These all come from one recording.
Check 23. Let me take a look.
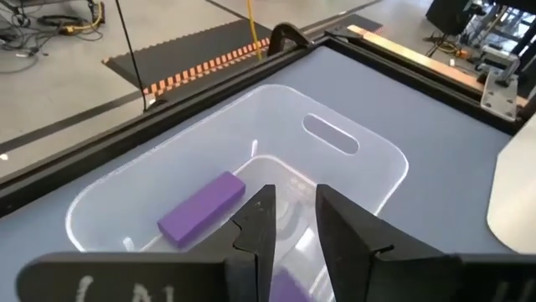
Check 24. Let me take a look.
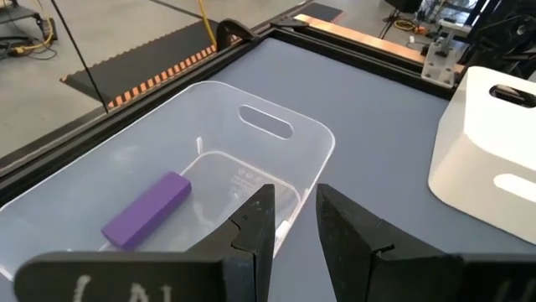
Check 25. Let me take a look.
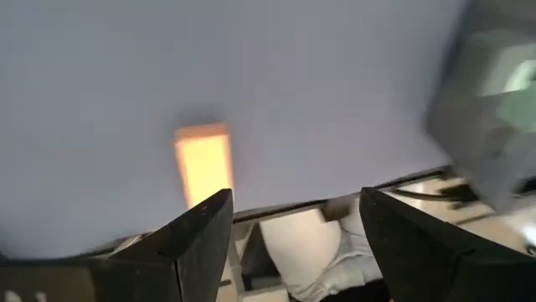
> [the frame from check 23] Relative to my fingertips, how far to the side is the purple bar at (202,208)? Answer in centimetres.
Left: 6.4 centimetres
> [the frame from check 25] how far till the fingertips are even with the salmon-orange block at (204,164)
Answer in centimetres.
6.4 centimetres
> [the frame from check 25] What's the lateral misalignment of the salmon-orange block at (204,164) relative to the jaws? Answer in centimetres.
Left: 5.3 centimetres
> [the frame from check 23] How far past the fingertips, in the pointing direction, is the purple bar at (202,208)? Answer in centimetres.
9.0 centimetres
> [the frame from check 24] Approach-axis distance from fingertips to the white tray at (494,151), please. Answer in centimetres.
11.7 centimetres
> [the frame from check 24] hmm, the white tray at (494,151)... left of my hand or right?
Right
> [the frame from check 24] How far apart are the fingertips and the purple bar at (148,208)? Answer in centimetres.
15.7 centimetres
